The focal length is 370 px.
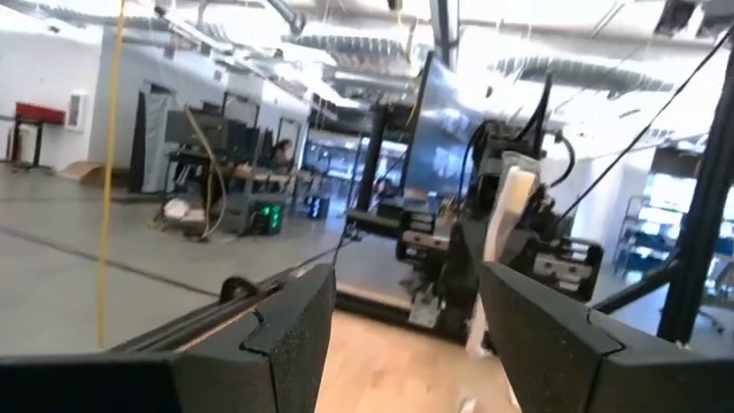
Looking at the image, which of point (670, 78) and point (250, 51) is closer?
point (670, 78)

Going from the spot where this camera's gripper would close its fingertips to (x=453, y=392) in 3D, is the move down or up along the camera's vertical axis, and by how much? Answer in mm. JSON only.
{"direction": "down", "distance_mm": 240}

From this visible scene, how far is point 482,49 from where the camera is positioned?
14.836 feet

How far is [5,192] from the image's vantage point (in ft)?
14.715

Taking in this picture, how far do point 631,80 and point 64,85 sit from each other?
7555 mm

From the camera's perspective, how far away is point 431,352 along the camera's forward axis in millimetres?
638

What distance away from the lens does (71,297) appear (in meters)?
2.340

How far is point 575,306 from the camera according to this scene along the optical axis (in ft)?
0.252

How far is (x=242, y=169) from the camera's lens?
495.4 cm

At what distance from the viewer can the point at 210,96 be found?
5.568 meters

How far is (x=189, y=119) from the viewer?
4.457 meters

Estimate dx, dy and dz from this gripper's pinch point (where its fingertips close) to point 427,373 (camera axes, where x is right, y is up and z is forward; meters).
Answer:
(0.077, -0.231, 0.457)

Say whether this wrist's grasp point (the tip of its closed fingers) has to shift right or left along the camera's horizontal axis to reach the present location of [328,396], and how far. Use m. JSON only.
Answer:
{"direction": "left", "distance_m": 0.062}

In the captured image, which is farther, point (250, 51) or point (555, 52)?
point (250, 51)

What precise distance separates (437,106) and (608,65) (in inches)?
165.59

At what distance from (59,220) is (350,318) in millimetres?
4497

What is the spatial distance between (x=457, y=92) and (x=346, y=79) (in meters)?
4.774

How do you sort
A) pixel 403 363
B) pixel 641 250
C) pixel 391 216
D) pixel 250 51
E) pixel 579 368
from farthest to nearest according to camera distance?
pixel 250 51 → pixel 641 250 → pixel 391 216 → pixel 403 363 → pixel 579 368

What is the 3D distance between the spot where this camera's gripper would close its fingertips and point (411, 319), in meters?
0.648

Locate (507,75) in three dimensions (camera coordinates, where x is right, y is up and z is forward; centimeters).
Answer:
(173.8, 170.9, 467.5)

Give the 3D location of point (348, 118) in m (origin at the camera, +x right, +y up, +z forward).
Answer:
(-0.347, 1.444, 5.866)

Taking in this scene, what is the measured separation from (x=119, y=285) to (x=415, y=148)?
2.606 metres

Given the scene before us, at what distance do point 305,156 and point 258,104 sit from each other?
3.446 feet

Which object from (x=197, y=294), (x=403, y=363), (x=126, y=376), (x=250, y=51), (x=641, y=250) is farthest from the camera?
(x=250, y=51)

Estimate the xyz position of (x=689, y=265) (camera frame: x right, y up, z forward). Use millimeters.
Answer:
(527, -91, 605)

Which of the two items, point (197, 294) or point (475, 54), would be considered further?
point (475, 54)

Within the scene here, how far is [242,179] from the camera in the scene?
5017 millimetres
